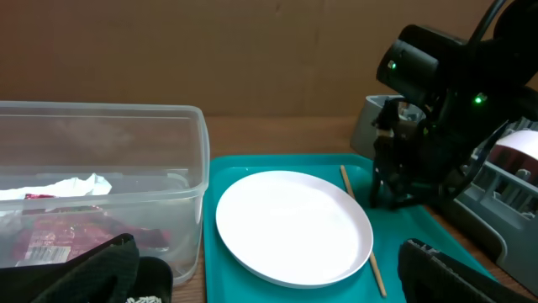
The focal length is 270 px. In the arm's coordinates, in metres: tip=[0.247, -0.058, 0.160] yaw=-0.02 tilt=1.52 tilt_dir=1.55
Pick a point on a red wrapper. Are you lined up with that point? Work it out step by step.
Red wrapper: at (60, 236)
Where the gripper would land if lowered vertically: below the picture
Offset right in the picture ≈ -0.147 m
Offset up in the picture ≈ 0.081 m
Picture right, in the arm's axes = (cos(yaw), sin(yaw)) = (cos(-0.02), sin(-0.02)) = (1.000, -0.020)
Picture up, in the arm's axes = (-sin(yaw), cos(yaw)) = (0.020, 1.000)
Move = offset right × picture right + offset up × picture up = -0.147 × (1.000, -0.020) + 0.081 × (0.020, 1.000) = (-0.145, 0.084) m
New position = tip + move = (0.247, -0.058) + (-0.145, 0.084) = (0.102, 0.026) m
Distance to move = √((-0.145)² + 0.084²) = 0.168 m
Lined up (within 0.02 m)? 0.168 ≥ 0.02, so no
